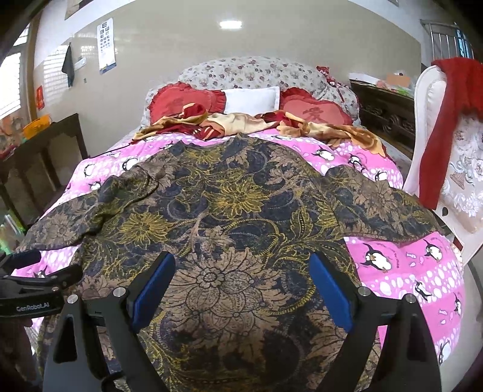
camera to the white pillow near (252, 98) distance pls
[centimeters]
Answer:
Estimated at 81.5 centimeters.
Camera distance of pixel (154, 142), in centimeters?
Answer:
Depth: 45.1 centimeters.
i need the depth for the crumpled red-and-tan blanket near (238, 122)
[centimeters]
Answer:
It's roughly 49.0 centimeters from the lens.
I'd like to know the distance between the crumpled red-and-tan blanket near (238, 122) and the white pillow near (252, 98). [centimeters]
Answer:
Close to 43.9 centimeters.
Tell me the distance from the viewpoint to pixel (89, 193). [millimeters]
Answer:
Somewhere near 327 millimeters.
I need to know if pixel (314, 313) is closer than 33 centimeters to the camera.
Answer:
Yes
